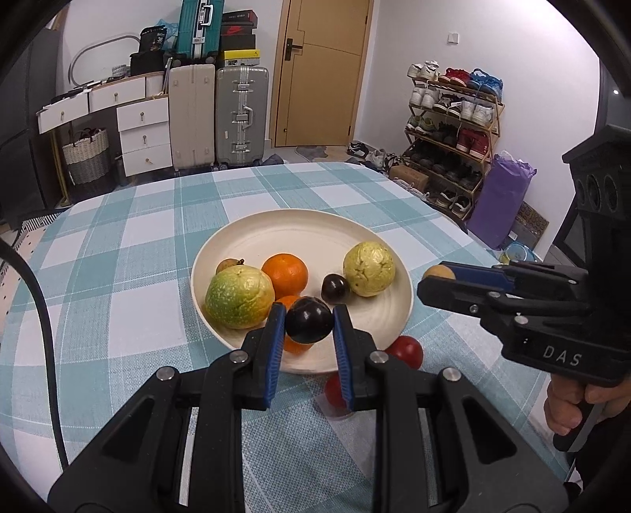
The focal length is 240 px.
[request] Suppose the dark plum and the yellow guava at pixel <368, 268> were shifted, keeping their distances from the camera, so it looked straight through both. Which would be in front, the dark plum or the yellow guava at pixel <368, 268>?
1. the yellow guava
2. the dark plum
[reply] 2
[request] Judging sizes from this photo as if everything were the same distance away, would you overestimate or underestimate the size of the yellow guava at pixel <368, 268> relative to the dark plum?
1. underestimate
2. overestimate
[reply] 1
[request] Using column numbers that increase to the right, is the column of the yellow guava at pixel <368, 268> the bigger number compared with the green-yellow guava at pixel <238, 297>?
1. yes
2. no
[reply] 1
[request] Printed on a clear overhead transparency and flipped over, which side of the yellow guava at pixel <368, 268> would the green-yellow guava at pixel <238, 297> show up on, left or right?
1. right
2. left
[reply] 1
